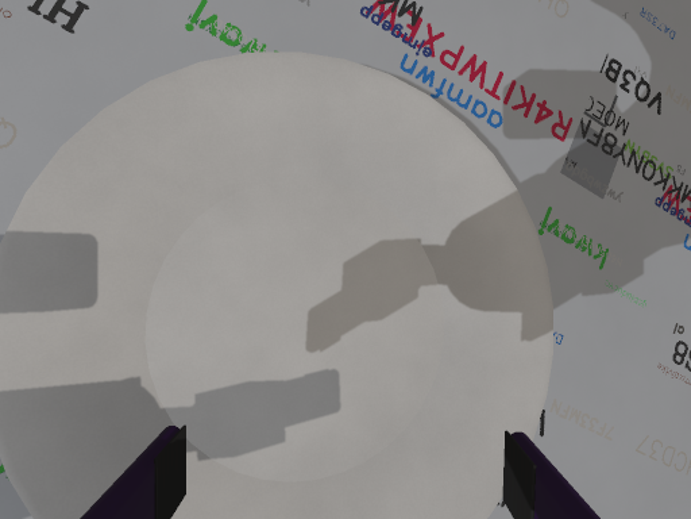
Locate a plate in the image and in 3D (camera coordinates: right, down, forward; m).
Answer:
[273, 300], at (-0.030, 0.017, 0.184)

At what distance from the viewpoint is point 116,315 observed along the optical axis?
165 millimetres

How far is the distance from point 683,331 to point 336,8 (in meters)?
0.252

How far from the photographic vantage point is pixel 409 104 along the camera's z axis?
0.619 ft

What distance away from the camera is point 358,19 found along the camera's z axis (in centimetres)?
20.3

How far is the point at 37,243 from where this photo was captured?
0.151 meters

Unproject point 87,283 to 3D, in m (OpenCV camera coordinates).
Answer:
(-0.094, 0.009, 0.160)

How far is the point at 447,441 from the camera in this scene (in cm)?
19.5

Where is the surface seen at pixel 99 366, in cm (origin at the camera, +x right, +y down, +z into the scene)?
(-9.1, 4.0, 16.1)

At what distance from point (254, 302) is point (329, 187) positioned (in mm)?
59

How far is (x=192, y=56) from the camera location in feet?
0.602

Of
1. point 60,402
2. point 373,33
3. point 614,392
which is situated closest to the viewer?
point 60,402

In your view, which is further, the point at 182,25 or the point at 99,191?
the point at 182,25

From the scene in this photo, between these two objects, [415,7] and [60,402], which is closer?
[60,402]

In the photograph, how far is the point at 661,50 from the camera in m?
0.249

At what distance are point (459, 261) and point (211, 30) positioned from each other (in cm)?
14.8

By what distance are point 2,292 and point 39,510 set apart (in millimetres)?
74

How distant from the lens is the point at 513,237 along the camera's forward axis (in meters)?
0.200
